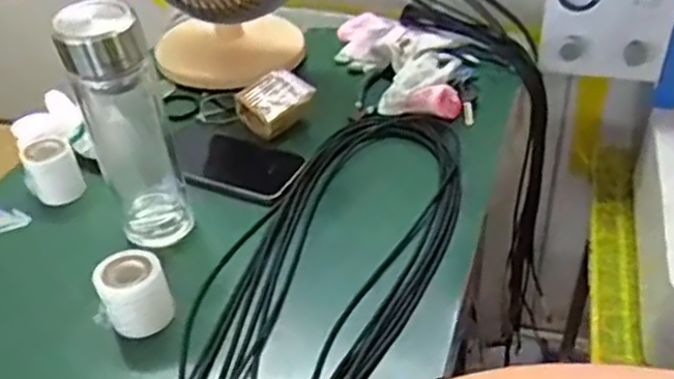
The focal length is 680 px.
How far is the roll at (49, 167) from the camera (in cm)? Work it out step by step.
Edges: (37, 138), (66, 205)
True size: about 7.3 cm
Size in pixels = sqrt((66 - 37)^2 + (205 - 138)^2) = 73 px
Distance = focal length * true size / size in pixels = 680 * 7.3 / 73 = 68.0 cm
